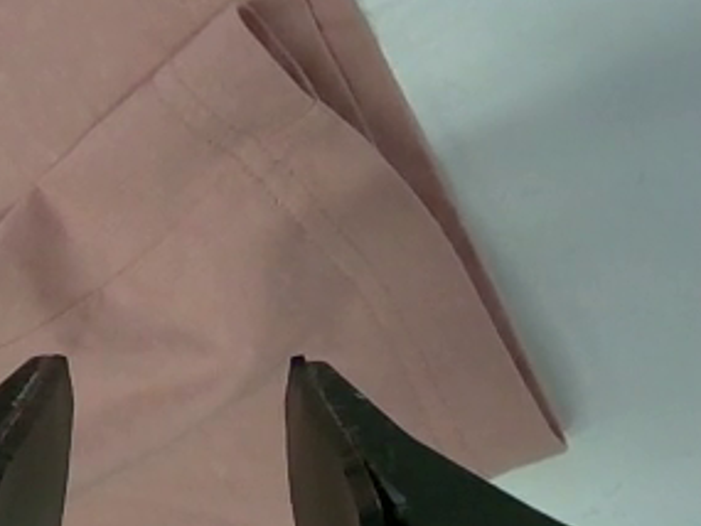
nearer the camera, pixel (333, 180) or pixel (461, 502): pixel (461, 502)
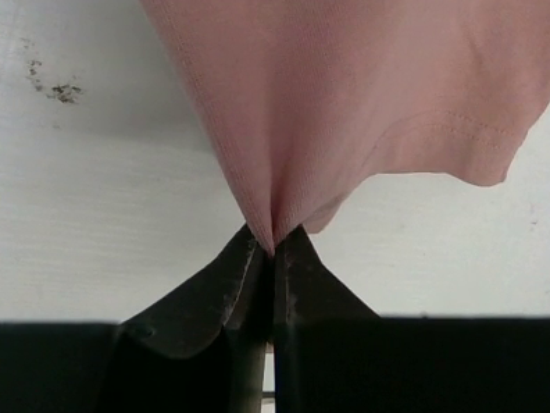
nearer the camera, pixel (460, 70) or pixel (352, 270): pixel (460, 70)
